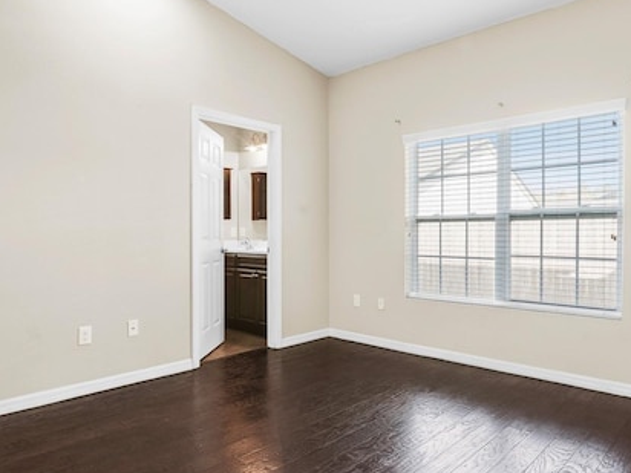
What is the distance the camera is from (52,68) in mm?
3284

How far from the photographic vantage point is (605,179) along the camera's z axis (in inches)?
120

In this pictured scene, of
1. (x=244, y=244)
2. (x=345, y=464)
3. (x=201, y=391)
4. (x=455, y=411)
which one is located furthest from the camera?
(x=244, y=244)

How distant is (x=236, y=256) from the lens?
539cm

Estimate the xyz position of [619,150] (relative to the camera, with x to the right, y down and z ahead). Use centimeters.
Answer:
(205, -58, 300)

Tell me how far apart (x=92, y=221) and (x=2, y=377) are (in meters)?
1.09

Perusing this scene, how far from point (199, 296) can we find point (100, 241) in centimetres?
91

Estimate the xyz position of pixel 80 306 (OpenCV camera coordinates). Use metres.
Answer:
(-1.58, 0.48, 3.42)

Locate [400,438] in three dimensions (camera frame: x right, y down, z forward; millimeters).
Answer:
(466, 1093, 2514)

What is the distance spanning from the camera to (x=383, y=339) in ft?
14.8

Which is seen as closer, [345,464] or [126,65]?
[345,464]

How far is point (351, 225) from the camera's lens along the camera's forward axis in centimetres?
481

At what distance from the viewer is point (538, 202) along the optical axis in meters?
3.41

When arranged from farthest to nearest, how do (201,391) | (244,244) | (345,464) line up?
(244,244), (201,391), (345,464)

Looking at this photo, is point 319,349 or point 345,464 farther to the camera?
point 319,349

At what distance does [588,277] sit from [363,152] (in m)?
2.38

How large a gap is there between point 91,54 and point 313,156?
214cm

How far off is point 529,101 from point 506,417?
2.27 m

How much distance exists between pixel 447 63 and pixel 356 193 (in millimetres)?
1499

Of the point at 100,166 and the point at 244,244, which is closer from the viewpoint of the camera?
the point at 100,166

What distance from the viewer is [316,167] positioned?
493 centimetres

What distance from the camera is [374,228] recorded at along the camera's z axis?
15.0 feet

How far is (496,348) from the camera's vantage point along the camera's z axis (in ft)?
11.9
